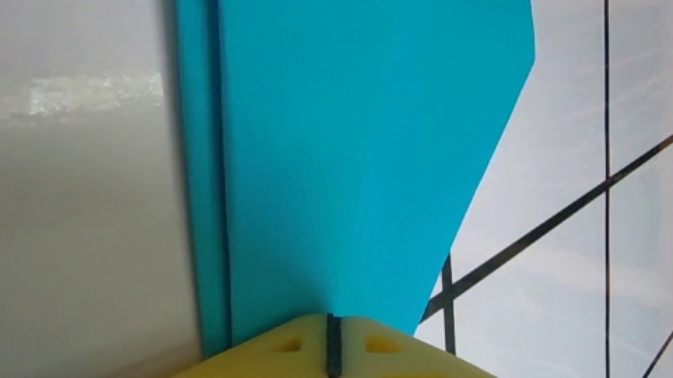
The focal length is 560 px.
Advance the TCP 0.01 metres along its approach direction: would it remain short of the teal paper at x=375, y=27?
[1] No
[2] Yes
2
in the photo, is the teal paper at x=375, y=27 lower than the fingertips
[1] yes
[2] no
2
